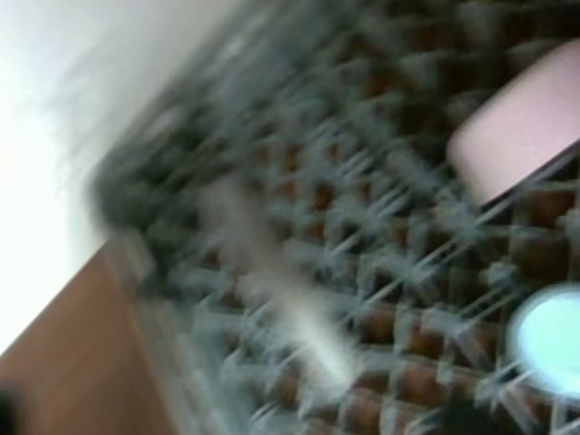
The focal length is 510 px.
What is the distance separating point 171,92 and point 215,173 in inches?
3.86

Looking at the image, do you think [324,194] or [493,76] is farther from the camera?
[324,194]

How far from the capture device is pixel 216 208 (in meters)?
0.545

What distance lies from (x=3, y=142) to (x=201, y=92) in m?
0.202

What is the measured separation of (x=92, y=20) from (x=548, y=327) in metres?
0.427

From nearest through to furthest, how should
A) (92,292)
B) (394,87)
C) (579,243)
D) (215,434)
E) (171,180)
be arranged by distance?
(579,243) → (215,434) → (394,87) → (171,180) → (92,292)

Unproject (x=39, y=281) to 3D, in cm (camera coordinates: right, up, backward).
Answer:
(-33.7, -8.7, -63.9)

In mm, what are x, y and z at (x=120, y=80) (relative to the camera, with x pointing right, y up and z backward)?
(-165, 134, -474)

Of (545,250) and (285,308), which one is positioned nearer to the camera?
(545,250)

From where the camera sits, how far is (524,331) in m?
0.383

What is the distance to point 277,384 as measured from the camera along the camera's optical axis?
47.7 cm

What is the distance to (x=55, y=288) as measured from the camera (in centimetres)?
66.6

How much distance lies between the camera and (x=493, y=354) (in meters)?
0.405

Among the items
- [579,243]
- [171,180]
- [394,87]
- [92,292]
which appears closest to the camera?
[579,243]

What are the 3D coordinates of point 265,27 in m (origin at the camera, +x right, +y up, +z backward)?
(-0.026, 0.190, -0.506)

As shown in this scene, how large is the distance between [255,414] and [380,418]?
11.7 centimetres

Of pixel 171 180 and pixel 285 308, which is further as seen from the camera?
pixel 171 180

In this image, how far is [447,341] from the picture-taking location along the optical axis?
1.386 feet

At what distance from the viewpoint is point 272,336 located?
49.0cm

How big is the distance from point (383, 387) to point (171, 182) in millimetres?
301

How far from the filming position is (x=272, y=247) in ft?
1.670

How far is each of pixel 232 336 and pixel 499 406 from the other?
240 millimetres

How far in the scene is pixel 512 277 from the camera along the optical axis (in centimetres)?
41.0
